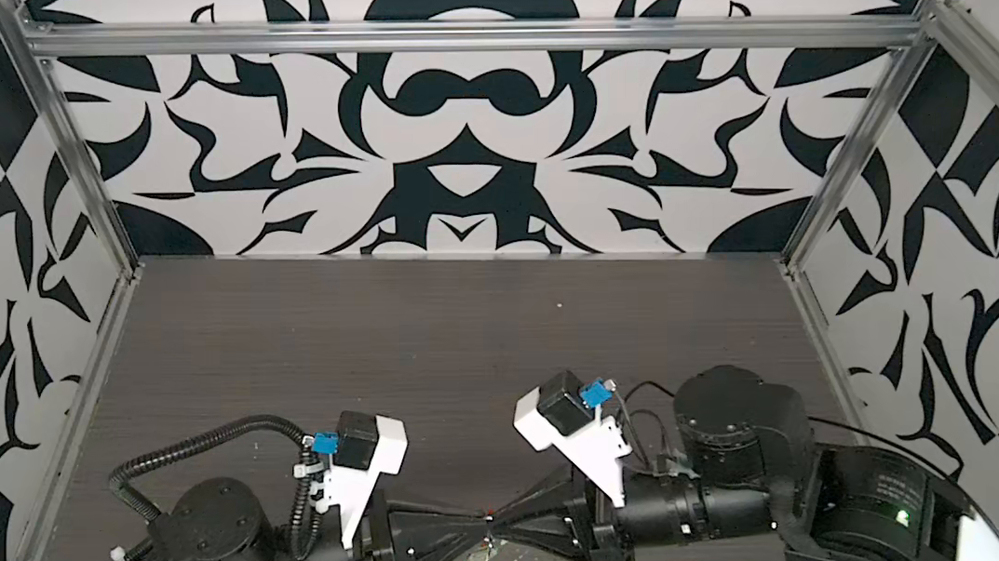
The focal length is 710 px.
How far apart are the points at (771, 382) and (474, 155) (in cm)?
78.0
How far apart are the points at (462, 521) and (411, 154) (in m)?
0.724
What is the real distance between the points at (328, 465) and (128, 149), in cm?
82.7
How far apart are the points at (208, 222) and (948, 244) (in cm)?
110.5
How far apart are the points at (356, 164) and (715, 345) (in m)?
0.646
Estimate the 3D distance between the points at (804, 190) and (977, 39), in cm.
33.8
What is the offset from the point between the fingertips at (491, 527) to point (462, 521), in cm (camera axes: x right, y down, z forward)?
-2.2, -0.6, -0.7
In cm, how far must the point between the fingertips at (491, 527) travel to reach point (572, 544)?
6.3
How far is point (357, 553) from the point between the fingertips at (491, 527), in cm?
10.7
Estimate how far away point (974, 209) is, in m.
0.869
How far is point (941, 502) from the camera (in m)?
0.418
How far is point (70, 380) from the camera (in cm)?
111.5
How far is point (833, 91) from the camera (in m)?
1.029
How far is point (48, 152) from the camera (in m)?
1.066
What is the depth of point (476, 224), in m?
1.223
